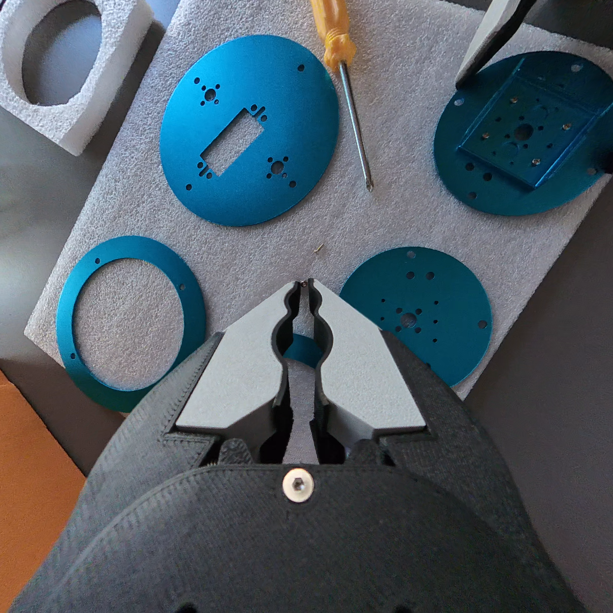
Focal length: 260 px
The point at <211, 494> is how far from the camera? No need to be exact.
Somewhere near 5 cm.
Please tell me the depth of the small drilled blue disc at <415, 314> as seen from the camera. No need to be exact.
It's about 14 cm away.
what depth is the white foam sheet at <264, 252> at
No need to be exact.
I'd say 16 cm.
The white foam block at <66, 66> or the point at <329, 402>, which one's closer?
Pretty sure it's the point at <329, 402>.
